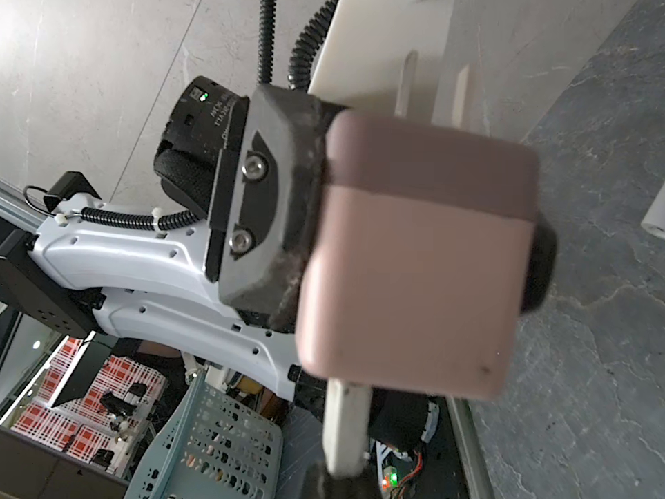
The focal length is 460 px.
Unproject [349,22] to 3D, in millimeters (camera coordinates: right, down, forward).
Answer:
(5, -66, 141)

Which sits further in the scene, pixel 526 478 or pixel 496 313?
pixel 526 478

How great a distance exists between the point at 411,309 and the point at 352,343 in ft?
0.038

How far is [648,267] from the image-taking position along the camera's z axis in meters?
0.327

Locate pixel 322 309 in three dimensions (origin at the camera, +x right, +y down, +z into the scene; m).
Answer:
(-0.002, 0.009, 0.081)

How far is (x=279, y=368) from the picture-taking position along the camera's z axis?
40.2 cm

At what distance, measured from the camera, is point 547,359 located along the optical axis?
37.2 centimetres

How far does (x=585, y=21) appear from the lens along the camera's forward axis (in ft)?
1.877

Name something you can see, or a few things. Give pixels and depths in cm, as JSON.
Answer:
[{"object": "plug", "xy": [343, 428], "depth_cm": 9.2}]

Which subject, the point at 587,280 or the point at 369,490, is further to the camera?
the point at 587,280

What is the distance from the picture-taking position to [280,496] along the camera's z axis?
0.698m

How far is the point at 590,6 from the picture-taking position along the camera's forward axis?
22.21 inches

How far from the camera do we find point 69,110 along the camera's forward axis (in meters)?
0.654

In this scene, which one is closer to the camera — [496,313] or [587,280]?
[496,313]

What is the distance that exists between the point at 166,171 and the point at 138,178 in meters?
0.512

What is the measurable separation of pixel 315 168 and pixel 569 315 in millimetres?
354

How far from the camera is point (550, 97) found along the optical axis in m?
0.619

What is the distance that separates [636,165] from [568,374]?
176 mm
